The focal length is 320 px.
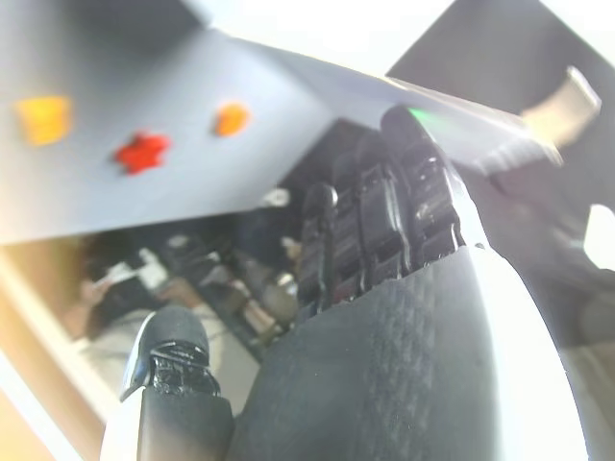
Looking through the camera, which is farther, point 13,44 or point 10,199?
point 10,199

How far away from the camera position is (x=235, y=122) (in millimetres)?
470

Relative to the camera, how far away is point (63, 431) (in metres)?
0.45

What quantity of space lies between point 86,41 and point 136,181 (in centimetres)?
20.9

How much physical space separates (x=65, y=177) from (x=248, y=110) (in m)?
0.26

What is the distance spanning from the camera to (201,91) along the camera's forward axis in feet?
1.27

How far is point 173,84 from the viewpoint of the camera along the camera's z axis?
34.9 cm

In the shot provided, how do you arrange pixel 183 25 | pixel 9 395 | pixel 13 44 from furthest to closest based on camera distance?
pixel 9 395, pixel 183 25, pixel 13 44

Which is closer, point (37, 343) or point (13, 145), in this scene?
point (13, 145)

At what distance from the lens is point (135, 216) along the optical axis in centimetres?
49.9

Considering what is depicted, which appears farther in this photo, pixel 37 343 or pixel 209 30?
pixel 37 343

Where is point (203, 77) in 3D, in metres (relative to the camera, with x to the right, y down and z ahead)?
(-0.148, -0.197, 0.371)

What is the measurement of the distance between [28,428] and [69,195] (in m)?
0.34

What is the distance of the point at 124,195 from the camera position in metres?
0.44

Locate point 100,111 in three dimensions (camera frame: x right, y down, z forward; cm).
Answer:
(-22.7, -13.3, 31.2)

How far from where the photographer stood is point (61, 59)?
247 millimetres

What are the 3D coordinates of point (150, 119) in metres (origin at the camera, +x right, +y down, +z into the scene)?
(-0.207, -0.146, 0.366)

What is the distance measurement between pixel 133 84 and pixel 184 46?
0.214 feet

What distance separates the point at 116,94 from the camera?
30.9cm

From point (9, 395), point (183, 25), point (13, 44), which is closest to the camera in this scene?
point (13, 44)

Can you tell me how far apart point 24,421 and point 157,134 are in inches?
17.39

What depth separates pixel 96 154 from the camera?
35.0 cm

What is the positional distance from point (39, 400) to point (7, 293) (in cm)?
19.9
